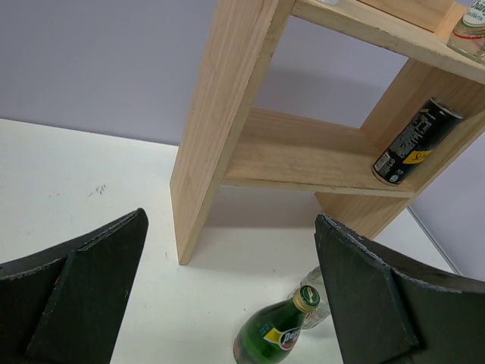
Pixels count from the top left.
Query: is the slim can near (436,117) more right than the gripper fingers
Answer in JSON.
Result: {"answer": true}
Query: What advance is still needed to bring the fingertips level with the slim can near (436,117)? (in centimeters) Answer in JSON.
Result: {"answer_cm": 28}
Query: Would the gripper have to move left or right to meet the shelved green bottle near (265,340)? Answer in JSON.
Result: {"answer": "right"}
